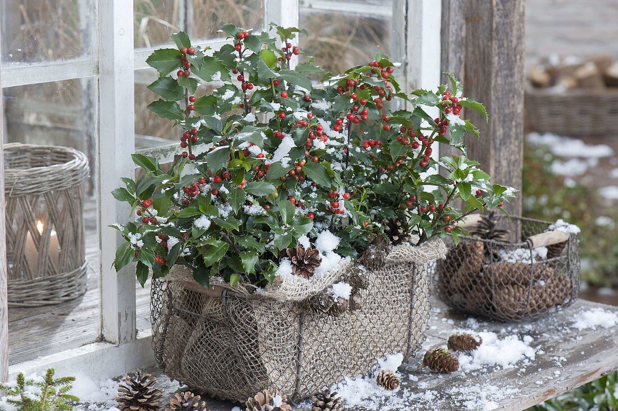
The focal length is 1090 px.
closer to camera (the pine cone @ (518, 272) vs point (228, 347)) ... point (228, 347)
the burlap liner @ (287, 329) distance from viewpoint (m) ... 1.4
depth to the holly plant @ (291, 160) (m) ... 1.4
